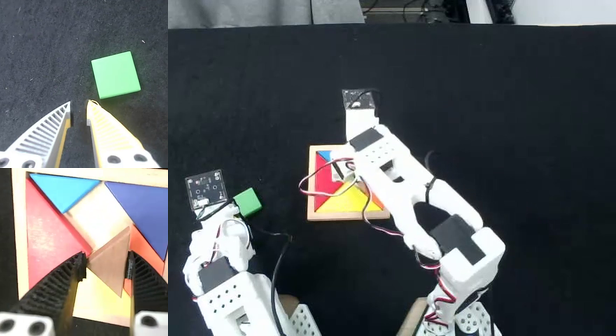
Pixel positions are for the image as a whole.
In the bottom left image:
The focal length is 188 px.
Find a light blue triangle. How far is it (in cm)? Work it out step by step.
Pixel: (66, 188)
Opposite edges: (61, 212), (65, 177)
Size in pixels = sqrt((65 - 61)**2 + (212 - 177)**2) = 35 px
True size ~ 2.5 cm
Depth = focal length * true size / size in pixels = 188 * 2.5 / 35 = 13.4 cm
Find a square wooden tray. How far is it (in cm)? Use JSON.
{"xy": [107, 171], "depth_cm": 12.9}
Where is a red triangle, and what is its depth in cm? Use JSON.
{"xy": [47, 236], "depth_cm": 14.6}
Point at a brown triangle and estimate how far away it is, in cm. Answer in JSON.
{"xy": [111, 261], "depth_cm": 11.8}
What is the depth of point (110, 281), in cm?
12.0
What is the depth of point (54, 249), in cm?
14.8
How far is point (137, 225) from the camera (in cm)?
13.4
